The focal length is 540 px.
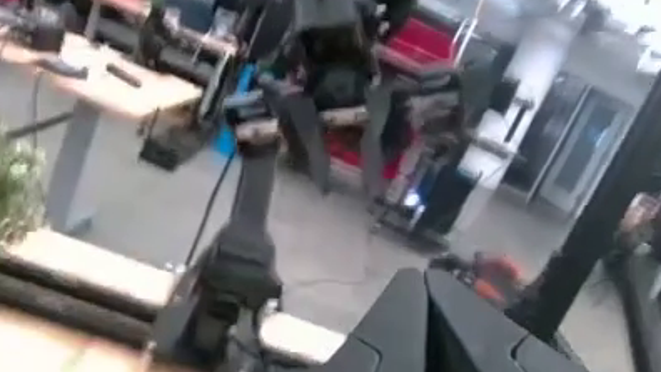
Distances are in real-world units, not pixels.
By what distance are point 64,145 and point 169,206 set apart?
1014mm

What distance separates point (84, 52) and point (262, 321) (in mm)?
1756

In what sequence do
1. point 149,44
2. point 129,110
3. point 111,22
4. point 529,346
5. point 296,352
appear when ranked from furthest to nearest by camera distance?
1. point 111,22
2. point 149,44
3. point 129,110
4. point 296,352
5. point 529,346

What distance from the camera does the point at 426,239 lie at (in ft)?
14.93

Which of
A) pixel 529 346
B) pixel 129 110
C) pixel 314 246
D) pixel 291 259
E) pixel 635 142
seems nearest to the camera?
pixel 529 346

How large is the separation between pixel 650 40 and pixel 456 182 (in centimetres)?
214.4

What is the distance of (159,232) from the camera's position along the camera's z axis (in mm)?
2831

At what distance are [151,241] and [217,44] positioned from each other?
2.20 meters

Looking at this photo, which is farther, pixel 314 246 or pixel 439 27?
pixel 439 27

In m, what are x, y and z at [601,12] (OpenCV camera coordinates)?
(2.364, -1.515, 4.557)

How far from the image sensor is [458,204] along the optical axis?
4.44 m

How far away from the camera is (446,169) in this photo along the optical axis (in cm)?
439.1

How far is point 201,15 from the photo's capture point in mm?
4748

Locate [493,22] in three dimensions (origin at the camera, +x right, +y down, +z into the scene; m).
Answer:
(1.445, -1.449, 4.723)

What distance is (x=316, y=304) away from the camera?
2845mm

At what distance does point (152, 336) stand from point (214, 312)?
0.08 m

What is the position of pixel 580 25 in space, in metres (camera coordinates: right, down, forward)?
(2.189, -1.407, 4.603)

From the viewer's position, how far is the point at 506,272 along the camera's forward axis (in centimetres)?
254.8

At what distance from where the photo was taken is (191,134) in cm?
244.8

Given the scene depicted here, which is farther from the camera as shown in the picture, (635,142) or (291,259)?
(291,259)

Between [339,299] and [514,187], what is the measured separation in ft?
8.40

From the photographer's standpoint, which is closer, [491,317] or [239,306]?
[491,317]

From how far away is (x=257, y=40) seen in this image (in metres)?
4.68
